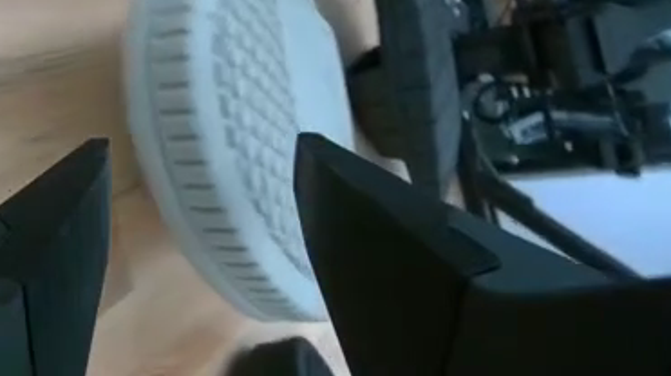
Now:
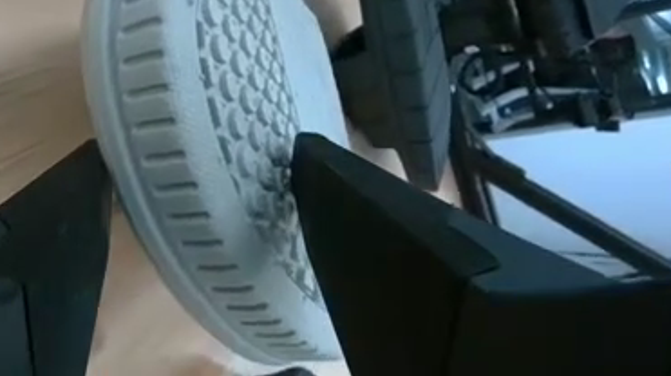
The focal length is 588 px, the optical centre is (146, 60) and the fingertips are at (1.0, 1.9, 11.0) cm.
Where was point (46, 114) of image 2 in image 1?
[92, 88]
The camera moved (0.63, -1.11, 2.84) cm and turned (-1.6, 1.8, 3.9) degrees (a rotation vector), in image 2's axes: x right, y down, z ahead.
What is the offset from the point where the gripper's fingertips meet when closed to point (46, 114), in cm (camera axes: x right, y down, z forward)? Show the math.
Match in image 1: (92, 88)
Lens distortion: small
Corrected for the turn = (92, 88) rotated by (1.6, -1.8, -3.9) degrees = (75, 76)
Parallax in y = 76 - 114 = -38 px
Pixels from centre = 76 - 60 = 16 px
Depth = (focal length * move down - pixels from centre * move ahead) / parallax = (588 * (-1.11) - 16 * 2.84) / (-38) = (-652.68 - 45.44) / (-38) = -698.12 / (-38) = 18.4 cm
Right of the camera = (x - centre x) * depth / focal length = (46 - 146) * 18.4 / 588 = -3.1 cm
Down from the camera = (y - centre y) * depth / focal length = (114 - 60) * 18.4 / 588 = 1.7 cm
From the fingertips = (right, down, depth) - fingertips = (-3.1, 1.7, 18.4) - (1.0, 1.9, 11.0) = (-4.1, -0.2, 7.4) cm
Would the fingertips close on that exact spot? no
